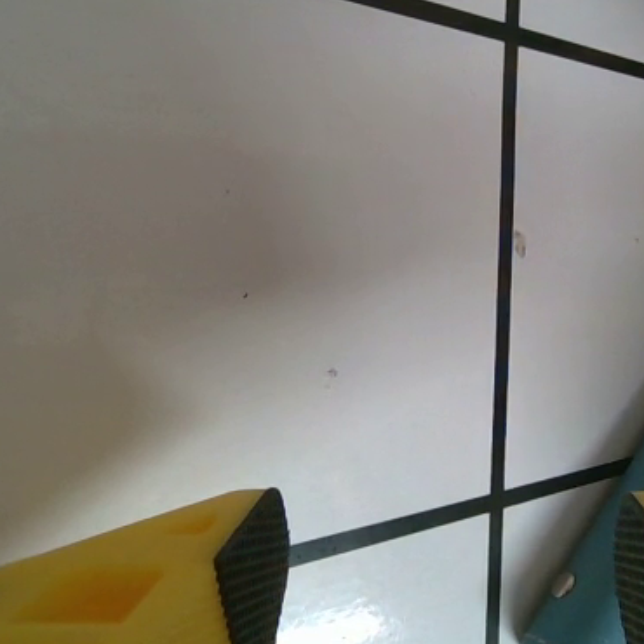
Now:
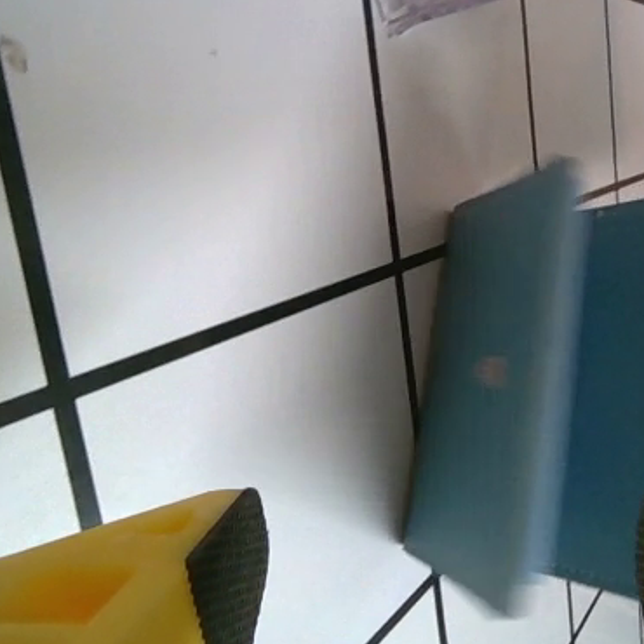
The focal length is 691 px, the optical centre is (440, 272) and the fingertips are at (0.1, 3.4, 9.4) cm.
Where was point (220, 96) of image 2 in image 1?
[635, 274]
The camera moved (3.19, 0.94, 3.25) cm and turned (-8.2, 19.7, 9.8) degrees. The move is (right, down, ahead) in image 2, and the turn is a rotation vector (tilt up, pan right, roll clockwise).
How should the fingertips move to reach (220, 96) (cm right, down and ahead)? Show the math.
Same point in image 1: (635, 274)
Lens distortion: small
Without the rotation = (635, 274) rotated by (8.2, -19.7, -9.8) degrees = (383, 163)
Disparity in x = 383 - 220 = 163 px
Pixels from centre = 383 - 440 = -57 px
Depth = (focal length * move right - pixels from centre * move ahead) / disparity = (691 * 3.19 - (-57) * 3.25) / 163 = (2204.29 - (-185.25)) / 163 = 2389.54 / 163 = 14.7 cm
Right of the camera = (x - centre x) * depth / focal length = (220 - 440) * 14.7 / 691 = -4.7 cm
Down from the camera = (y - centre y) * depth / focal length = (96 - 272) * 14.7 / 691 = -3.7 cm
Offset = (right, down, depth) - fingertips = (-4.7, -3.7, 14.7) - (0.1, 3.4, 9.4) = (-4.8, -7.1, 5.3) cm
Would the fingertips close on that exact spot? no
